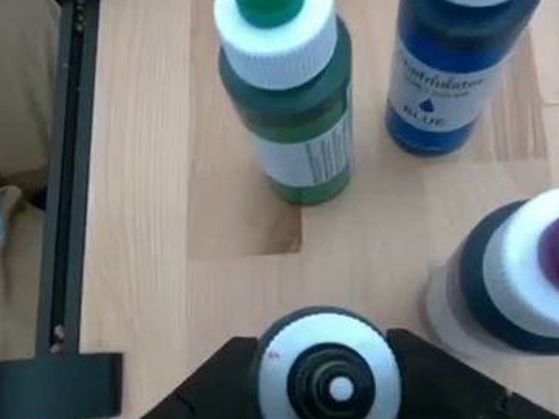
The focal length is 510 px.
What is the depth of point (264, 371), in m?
0.091
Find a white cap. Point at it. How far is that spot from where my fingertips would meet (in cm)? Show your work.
Where the fingertips would meet: at (322, 349), depth ≈ 10.9 cm
White cap: at (280, 56), depth ≈ 10.7 cm
Forward = object depth - fingertip depth = 10.7 - 10.9 = -0.2 cm
Right of the fingertips ≈ -0.9 cm
Down from the fingertips ≈ -6.3 cm
Total distance = √(forward² + right² + down²) = √((-0.2)² + (-0.9)² + (-6.3)²) = 6.4 cm
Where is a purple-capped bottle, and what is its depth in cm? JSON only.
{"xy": [548, 277], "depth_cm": 8.6}
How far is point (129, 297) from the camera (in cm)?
20.3
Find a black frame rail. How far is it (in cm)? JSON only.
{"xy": [52, 390], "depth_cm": 19.1}
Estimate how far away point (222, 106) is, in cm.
21.2
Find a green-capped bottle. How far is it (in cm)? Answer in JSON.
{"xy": [280, 25], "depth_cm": 10.5}
